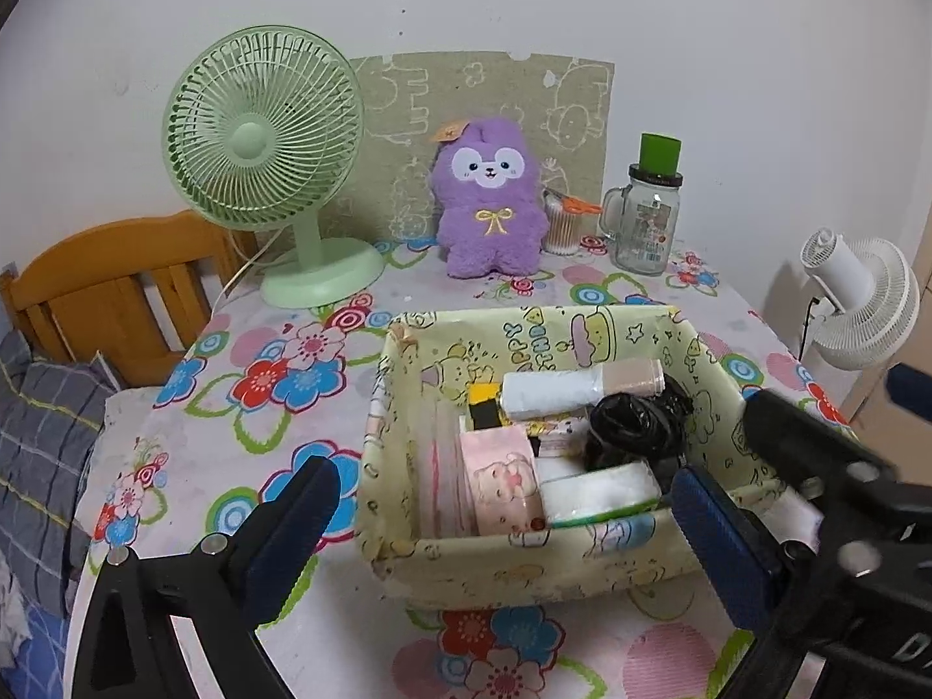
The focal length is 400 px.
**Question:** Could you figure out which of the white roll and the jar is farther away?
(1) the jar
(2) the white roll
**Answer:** 1

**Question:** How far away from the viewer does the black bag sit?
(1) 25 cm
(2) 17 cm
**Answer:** 2

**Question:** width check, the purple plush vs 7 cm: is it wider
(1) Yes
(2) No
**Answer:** 1

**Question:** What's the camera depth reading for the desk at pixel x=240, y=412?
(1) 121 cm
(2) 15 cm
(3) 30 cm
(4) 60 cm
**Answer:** 3

